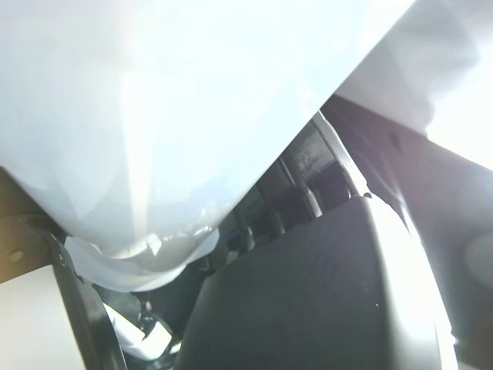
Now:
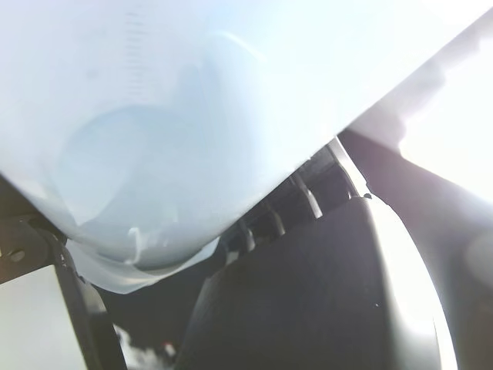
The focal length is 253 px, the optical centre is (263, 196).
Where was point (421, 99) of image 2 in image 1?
[453, 77]
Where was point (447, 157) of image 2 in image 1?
[478, 141]
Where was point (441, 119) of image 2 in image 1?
[473, 99]
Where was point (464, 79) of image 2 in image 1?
out of view
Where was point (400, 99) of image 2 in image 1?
[429, 78]
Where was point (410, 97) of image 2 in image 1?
[440, 76]
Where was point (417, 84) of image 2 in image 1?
[450, 61]
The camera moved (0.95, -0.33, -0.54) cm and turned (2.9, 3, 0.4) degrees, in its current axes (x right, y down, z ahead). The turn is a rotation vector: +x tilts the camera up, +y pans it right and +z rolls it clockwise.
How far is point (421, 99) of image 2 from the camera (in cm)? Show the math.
Same point in image 1: (453, 77)
Lens distortion: small
With the camera's turn undone = (453, 77) rotated by (-2.9, -3, -0.4) degrees = (429, 95)
Shift in x = 429 - 421 = 8 px, too small to triangulate
Estimated depth ≈ 35.6 cm
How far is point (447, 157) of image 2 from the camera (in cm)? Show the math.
Same point in image 1: (478, 141)
Lens distortion: small
With the camera's turn undone = (478, 141) rotated by (-2.9, -3, -0.4) degrees = (454, 155)
Shift in x = 454 - 447 = 7 px, too small to triangulate
Estimated depth ≈ 40.3 cm
